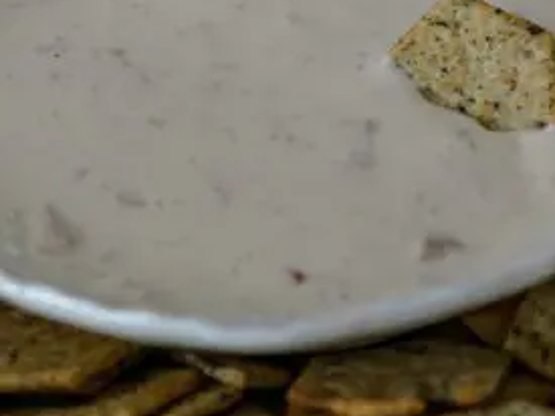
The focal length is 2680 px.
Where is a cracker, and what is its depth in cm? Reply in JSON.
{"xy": [398, 380], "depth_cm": 54.9}
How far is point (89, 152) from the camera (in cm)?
57.8
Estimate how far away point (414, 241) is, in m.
0.560
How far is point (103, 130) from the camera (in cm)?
58.3
